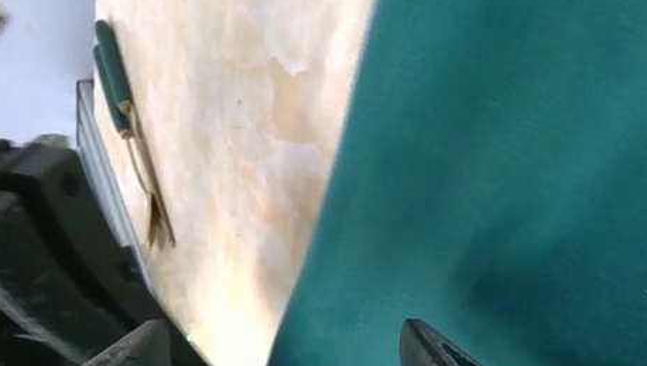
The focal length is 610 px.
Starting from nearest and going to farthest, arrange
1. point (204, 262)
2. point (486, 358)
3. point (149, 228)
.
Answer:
point (486, 358)
point (204, 262)
point (149, 228)

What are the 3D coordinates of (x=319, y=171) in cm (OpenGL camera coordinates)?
(-0.2, 0.3, -21.0)

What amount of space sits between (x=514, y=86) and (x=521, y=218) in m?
0.027

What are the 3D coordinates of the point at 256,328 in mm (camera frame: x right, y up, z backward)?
(-31, -67, -275)

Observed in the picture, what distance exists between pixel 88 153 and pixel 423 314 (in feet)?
1.707

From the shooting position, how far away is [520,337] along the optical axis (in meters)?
0.135

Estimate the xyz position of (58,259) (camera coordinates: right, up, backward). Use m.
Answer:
(-0.079, -0.023, -0.177)

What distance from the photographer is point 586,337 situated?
4.71 inches

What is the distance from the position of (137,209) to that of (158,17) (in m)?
0.160

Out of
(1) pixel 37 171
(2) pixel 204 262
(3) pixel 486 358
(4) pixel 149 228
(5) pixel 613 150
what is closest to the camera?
(5) pixel 613 150

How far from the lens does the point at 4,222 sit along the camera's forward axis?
156 mm

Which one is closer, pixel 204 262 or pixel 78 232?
pixel 78 232

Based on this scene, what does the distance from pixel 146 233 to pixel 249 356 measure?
166 mm

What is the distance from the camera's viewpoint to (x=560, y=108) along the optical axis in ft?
0.395

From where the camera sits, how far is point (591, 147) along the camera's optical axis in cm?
11.5

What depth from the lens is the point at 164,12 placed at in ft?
1.130

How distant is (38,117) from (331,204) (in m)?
0.535

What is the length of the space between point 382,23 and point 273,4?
7.8cm

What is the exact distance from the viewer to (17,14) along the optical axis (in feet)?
1.785

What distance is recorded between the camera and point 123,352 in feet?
0.366

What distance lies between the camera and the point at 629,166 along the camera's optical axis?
11.0 centimetres

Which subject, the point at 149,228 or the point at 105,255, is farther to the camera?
the point at 149,228

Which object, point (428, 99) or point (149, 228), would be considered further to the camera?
point (149, 228)
